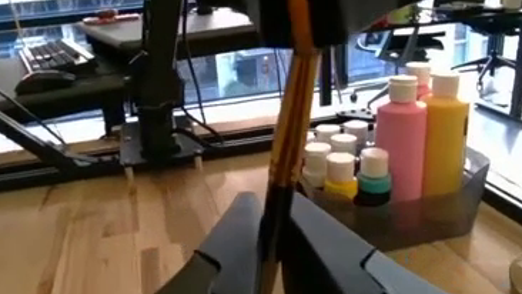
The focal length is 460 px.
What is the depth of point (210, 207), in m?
0.589
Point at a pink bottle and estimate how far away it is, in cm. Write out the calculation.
Pixel: (401, 114)
Edge pixels: (400, 76), (400, 200)
Size in the image = 200 - 76 = 124 px
Real size: about 12.8 cm
Depth = focal length * real size / size in the image = 460 * 12.8 / 124 = 47.5 cm
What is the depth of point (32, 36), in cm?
339.1
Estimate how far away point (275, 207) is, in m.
0.090
